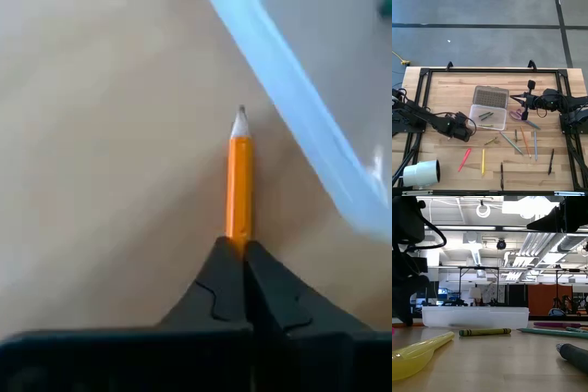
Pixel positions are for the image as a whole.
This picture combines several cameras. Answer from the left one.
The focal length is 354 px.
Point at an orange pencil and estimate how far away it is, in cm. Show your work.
Location: (240, 179)
Endpoints: (239, 107), (239, 252)
Apparent size = 252 − 107 = 145 px
True size ≈ 4.1 cm
Distance from the camera = focal length × true size ÷ apparent size = 354 × 4.1 ÷ 145 = 10.0 cm
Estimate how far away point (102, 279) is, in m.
0.099
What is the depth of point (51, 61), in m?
0.112
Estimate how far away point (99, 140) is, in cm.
10.5
